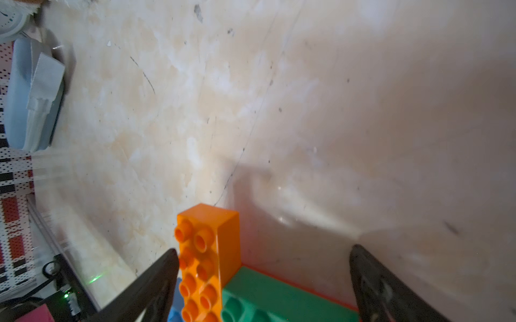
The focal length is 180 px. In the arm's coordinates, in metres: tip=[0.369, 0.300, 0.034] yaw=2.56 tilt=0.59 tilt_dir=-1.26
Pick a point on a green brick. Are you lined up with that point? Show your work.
Green brick: at (273, 295)
Going straight down, the gripper lands at: (279, 237)
Error right in the image ≈ 0.007 m, after correcting for the viewing angle (in raw pixels, the point is left of the landing spot)
Error up in the image ≈ -0.019 m
Image right, in the arm's axes = (cos(yaw), sin(yaw)) = (cos(2.56), sin(2.56)) = (-0.836, 0.549)
Image up, in the arm's axes = (-sin(yaw), cos(yaw)) = (-0.549, -0.836)
Move = error right * image right + error up * image up = 0.007 * (-0.836, 0.549) + (-0.019) * (-0.549, -0.836) = (0.005, 0.020) m
Target = tip + move = (0.369, 0.300) + (0.005, 0.020) = (0.374, 0.320) m
Length of the move = sqrt(0.005^2 + 0.020^2) = 0.021 m
Lined up (within 0.02 m)? 0.021 >= 0.02, so no
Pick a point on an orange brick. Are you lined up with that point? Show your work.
Orange brick: at (207, 264)
Going straight down, the gripper lands at: (279, 237)
Error right in the image ≈ -0.026 m
Error up in the image ≈ -0.003 m
Image right, in the arm's axes = (cos(yaw), sin(yaw)) = (cos(2.56), sin(2.56)) = (-0.836, 0.549)
Image up, in the arm's axes = (-sin(yaw), cos(yaw)) = (-0.549, -0.836)
Move = error right * image right + error up * image up = -0.026 * (-0.836, 0.549) + (-0.003) * (-0.549, -0.836) = (0.023, -0.012) m
Target = tip + move = (0.369, 0.300) + (0.023, -0.012) = (0.392, 0.288) m
Length of the move = sqrt(0.023^2 + (-0.012)^2) = 0.026 m
Lined up (within 0.02 m)? 0.026 >= 0.02, so no
